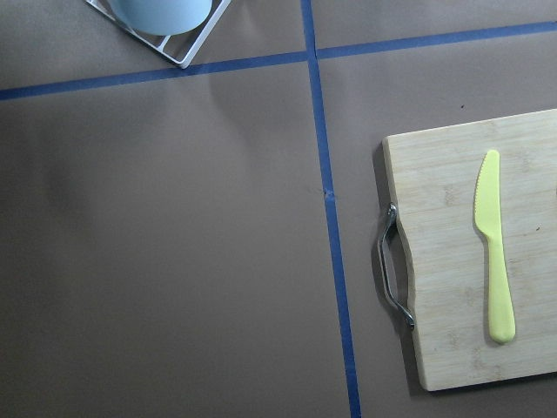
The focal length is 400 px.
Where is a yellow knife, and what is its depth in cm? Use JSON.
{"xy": [492, 252], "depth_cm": 36.7}
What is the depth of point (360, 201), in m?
0.387
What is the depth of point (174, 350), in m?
0.385
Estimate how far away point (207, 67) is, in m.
0.391
